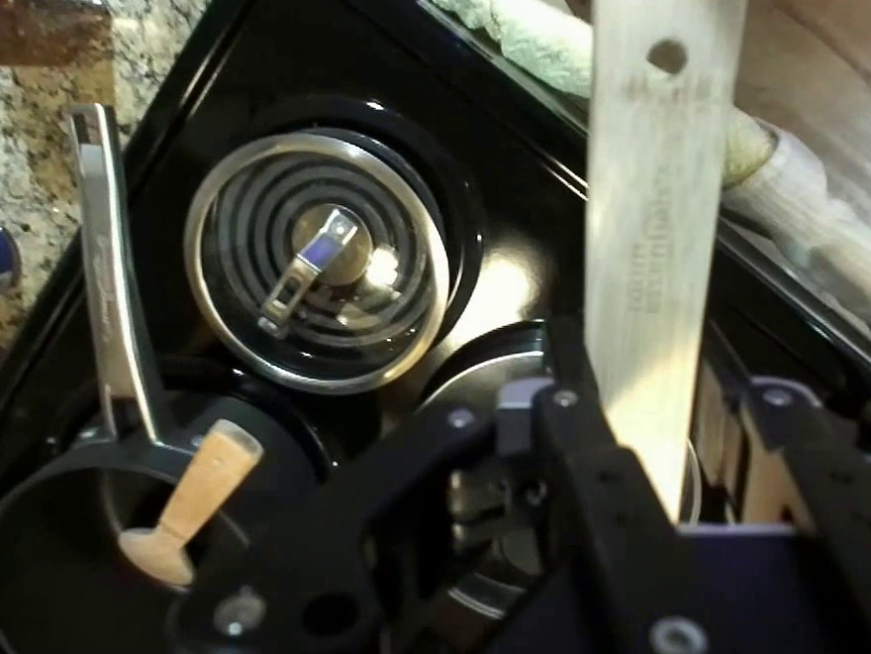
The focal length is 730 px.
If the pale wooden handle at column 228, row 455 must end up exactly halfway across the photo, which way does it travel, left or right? Right
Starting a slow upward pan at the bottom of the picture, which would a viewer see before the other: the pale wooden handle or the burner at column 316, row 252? The pale wooden handle
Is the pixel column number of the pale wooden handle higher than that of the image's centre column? No
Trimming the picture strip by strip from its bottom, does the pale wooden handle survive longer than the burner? No
